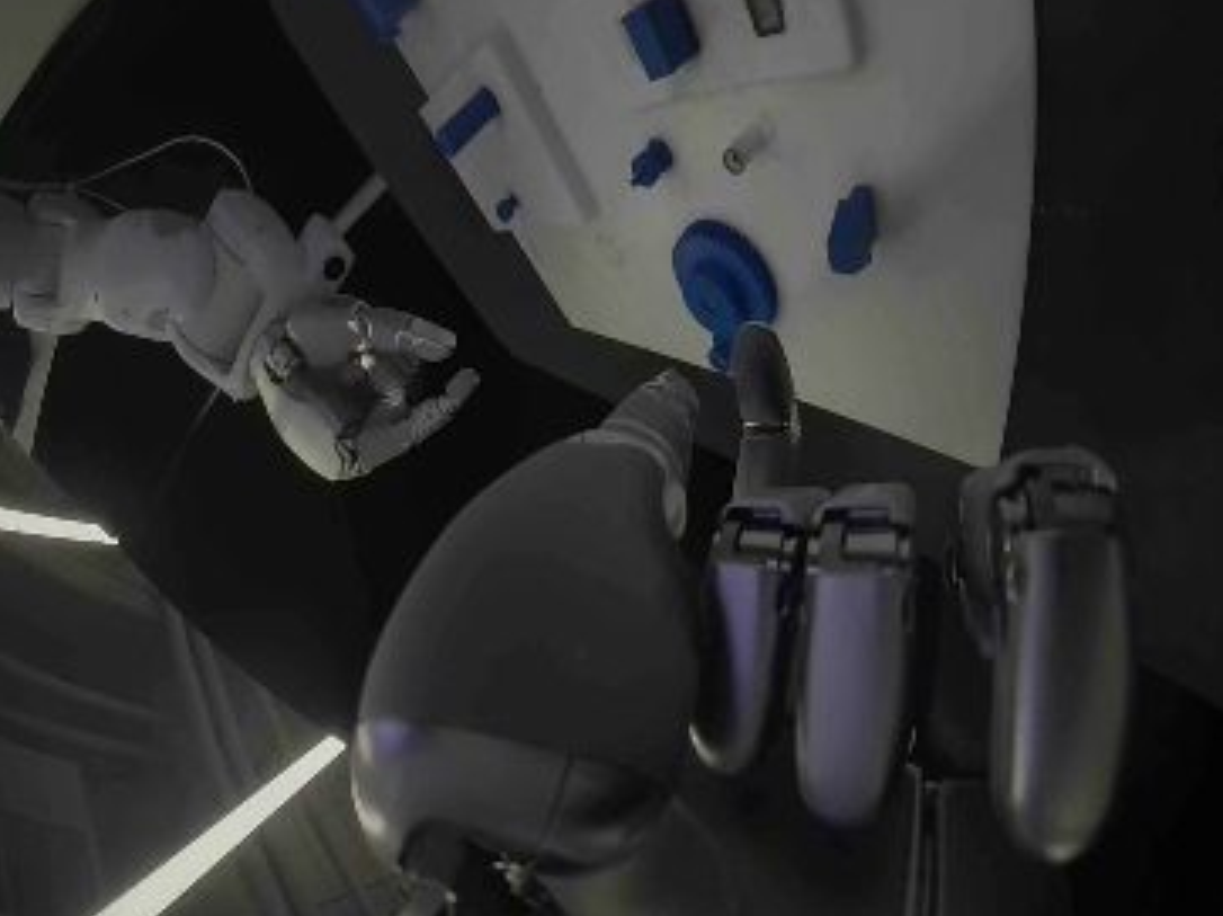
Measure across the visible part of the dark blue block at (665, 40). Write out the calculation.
True span ≈ 2.2 cm
Endpoints: (648, 0), (677, 68)
Span in the image = √((677 − 648)² + (68 − 0)²) = 74 px
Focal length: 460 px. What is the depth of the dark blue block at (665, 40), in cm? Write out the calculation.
Distance = focal length × true span ÷ span in the image = 460 × 2.2 ÷ 74 = 13.7 cm
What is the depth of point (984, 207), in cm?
12.7
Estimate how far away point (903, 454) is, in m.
0.261
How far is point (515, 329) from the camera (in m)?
0.644
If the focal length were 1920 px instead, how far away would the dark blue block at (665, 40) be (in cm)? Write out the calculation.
Distance = focal length × true span ÷ span in the image = 1920 × 2.2 ÷ 74 = 57.1 cm
